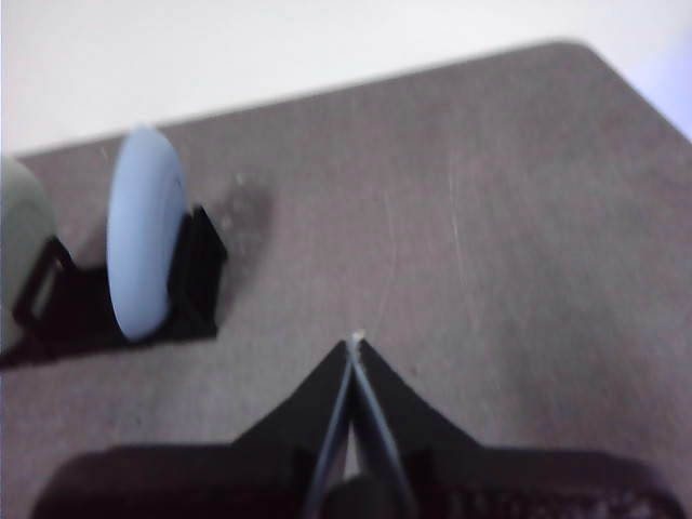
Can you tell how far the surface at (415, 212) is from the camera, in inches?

About 22.3 inches from the camera.

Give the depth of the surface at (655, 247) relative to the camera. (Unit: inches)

It's roughly 19.0 inches from the lens.

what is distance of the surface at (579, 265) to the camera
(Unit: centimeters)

48.3 centimeters or so.

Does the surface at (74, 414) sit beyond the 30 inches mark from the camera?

No

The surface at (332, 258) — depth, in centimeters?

Maybe 54.0 centimeters.

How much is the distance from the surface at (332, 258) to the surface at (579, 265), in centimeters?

The distance is about 25.2 centimeters.

